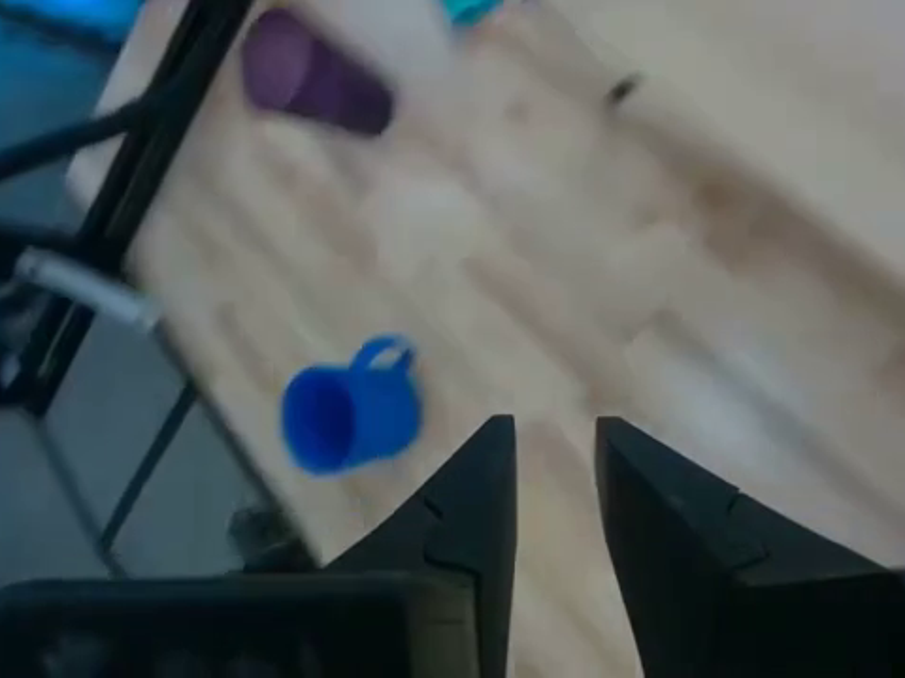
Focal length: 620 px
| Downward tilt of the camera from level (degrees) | 56 degrees |
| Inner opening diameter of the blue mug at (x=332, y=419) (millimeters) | 79 millimeters |
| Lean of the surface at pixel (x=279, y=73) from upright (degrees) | 72 degrees |
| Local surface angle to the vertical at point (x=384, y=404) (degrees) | 4 degrees |
